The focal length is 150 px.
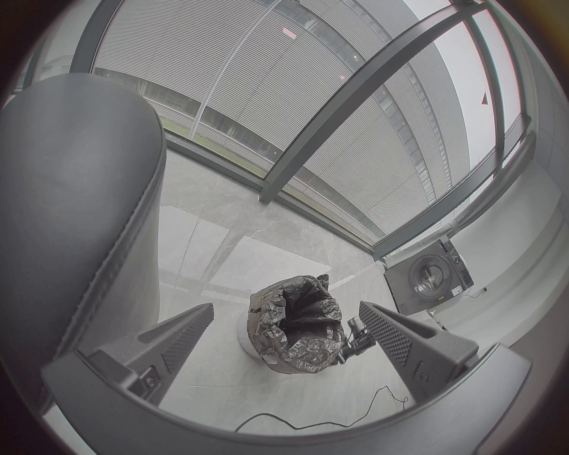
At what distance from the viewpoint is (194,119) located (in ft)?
1.957

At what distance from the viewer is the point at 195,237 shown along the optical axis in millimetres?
494

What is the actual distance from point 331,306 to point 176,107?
105.5cm

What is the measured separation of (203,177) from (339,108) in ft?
2.277

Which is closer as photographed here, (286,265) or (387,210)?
(286,265)

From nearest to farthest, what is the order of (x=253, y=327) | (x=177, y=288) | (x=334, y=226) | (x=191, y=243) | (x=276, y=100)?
(x=253, y=327)
(x=177, y=288)
(x=191, y=243)
(x=276, y=100)
(x=334, y=226)

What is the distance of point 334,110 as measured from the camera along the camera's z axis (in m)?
0.549

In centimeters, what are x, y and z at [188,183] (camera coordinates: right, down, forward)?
(-42.4, -19.6, 59.3)

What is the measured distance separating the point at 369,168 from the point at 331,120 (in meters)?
0.458

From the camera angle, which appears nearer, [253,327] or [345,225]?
[253,327]

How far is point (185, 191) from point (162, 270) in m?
0.341

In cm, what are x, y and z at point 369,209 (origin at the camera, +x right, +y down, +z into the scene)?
(69.9, -15.2, 115.7)

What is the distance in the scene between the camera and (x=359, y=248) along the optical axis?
57.87 inches

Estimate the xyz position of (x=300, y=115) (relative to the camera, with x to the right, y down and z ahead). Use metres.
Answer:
(0.078, -0.551, 0.651)

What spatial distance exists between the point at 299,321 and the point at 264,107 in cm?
87.4

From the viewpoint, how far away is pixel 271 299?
0.994ft

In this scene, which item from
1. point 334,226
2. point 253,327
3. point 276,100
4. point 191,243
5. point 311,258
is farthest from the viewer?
point 334,226

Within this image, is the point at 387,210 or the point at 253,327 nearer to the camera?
the point at 253,327

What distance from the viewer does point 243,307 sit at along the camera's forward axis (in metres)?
0.470

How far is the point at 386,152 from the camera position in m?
0.777

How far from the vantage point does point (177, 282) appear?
387mm

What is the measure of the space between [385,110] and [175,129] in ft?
3.612

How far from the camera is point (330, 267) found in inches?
36.90
